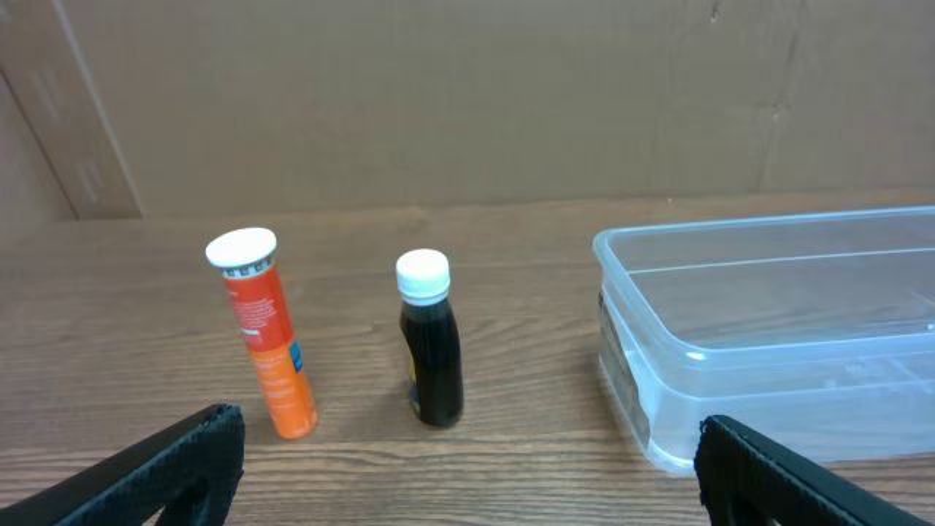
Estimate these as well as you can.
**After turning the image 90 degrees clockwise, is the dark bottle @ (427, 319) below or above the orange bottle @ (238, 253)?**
below

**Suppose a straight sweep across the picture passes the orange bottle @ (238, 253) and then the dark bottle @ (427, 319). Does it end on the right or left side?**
right

